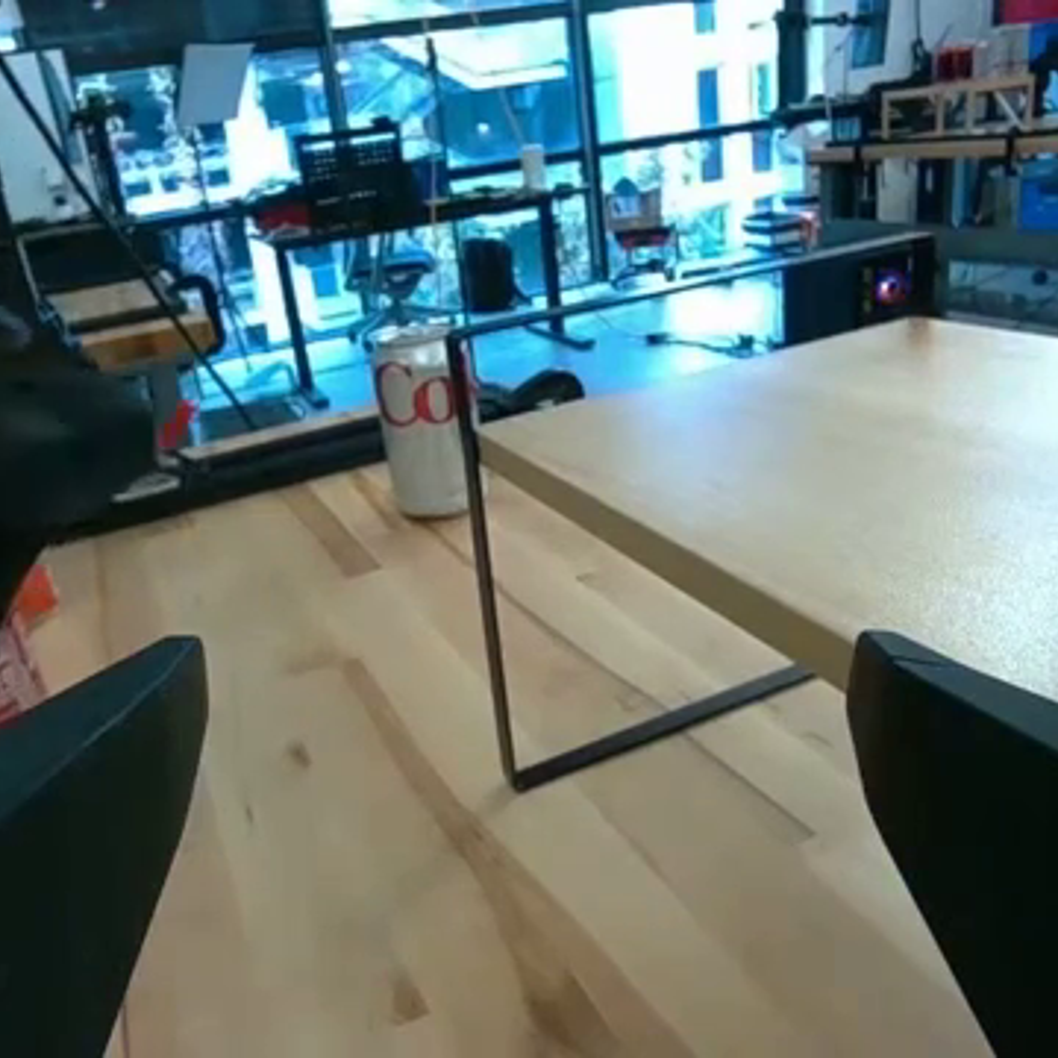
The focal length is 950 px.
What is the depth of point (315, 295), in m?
3.887
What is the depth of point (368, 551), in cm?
62.2
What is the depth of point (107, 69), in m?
3.577
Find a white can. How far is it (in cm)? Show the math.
Location: (415, 398)
Edges: (407, 328), (430, 515)
Size in pixels = √((430 - 407)² + (515 - 328)²) = 188 px
Actual size ≈ 12.9 cm
Depth = focal length × actual size / size in pixels = 950 × 12.9 / 188 = 65.2 cm
